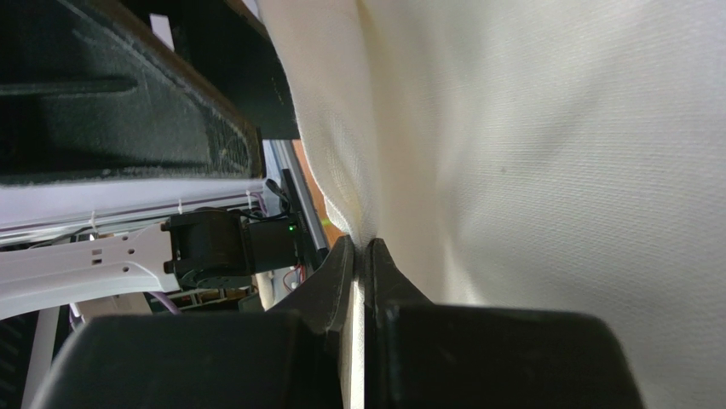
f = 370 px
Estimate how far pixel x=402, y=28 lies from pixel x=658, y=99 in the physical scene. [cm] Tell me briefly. Looks like 12 cm.
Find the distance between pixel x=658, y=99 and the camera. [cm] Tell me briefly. Roughly 8 cm from the viewpoint.
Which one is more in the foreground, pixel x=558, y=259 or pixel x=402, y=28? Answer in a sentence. Pixel x=558, y=259 is closest.
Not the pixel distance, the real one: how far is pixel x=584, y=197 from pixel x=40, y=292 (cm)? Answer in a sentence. I get 44 cm.
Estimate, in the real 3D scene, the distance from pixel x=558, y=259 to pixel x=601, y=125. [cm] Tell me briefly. About 4 cm, straight-line.
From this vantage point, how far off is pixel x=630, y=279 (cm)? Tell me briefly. Close to 9 cm.
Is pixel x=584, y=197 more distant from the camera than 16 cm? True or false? false
